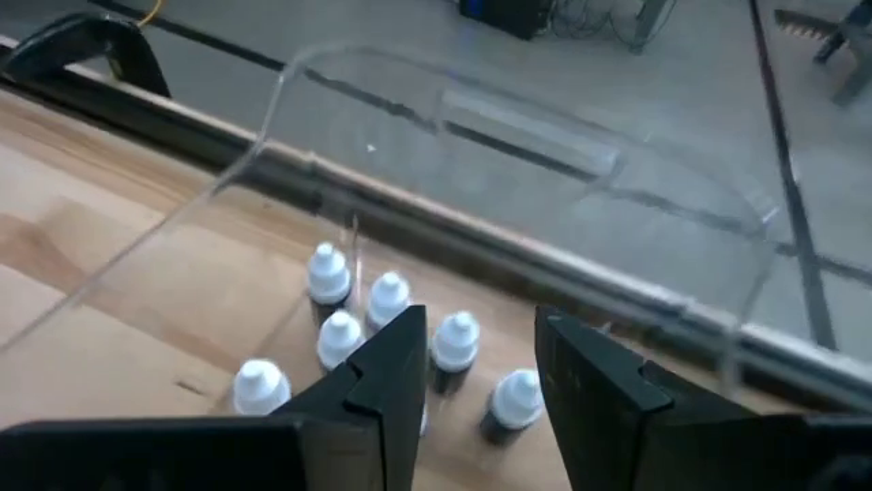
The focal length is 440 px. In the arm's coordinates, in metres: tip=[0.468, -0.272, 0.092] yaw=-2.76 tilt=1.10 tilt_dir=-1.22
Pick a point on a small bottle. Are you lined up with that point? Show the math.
Small bottle: pixel (512, 413)
Going straight down, the gripper lands at: (455, 450)
Error right in the picture: about 0.019 m
Error up in the picture: about 0.003 m
Picture right, in the arm's axes = (cos(yaw), sin(yaw)) = (cos(-2.76), sin(-2.76)) = (-0.928, -0.372)
Picture up, in the arm's axes = (-sin(yaw), cos(yaw)) = (0.372, -0.928)
Move = error right * picture right + error up * picture up = 0.019 * (-0.928, -0.372) + 0.003 * (0.372, -0.928) = (-0.017, -0.010) m
Goal = tip + move = (0.468, -0.272) + (-0.017, -0.010) = (0.451, -0.282) m
Length of the move = sqrt((-0.017)^2 + (-0.010)^2) = 0.01972 m
Lined up (within 0.02 m)? 0.01972 < 0.02, so yes
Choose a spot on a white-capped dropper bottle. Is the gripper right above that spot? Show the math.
White-capped dropper bottle: pixel (341, 336)
Going straight down, the gripper lands at: (455, 450)
Error right in the picture: about -0.046 m
Error up in the picture: about 0.025 m
Picture right, in the arm's axes = (cos(yaw), sin(yaw)) = (cos(-2.76), sin(-2.76)) = (-0.928, -0.372)
Picture up, in the arm's axes = (-sin(yaw), cos(yaw)) = (0.372, -0.928)
Move = error right * picture right + error up * picture up = -0.046 * (-0.928, -0.372) + 0.025 * (0.372, -0.928) = (0.052, -0.006) m
Goal = tip + move = (0.468, -0.272) + (0.052, -0.006) = (0.520, -0.278) m
Length of the move = sqrt(0.052^2 + (-0.006)^2) = 0.052 m
Lined up (within 0.02 m)? 0.052 >= 0.02, so no
